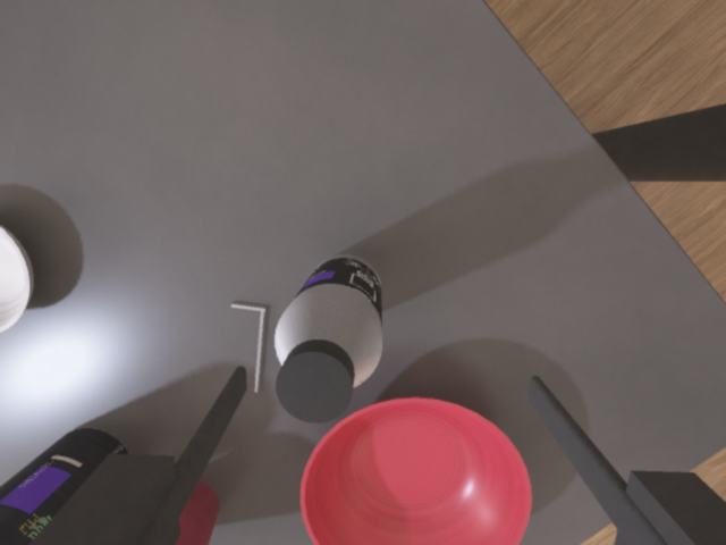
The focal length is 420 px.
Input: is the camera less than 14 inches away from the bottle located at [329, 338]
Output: yes
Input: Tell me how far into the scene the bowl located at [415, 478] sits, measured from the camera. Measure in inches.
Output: 13.2 inches
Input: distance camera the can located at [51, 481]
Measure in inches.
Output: 11.0 inches
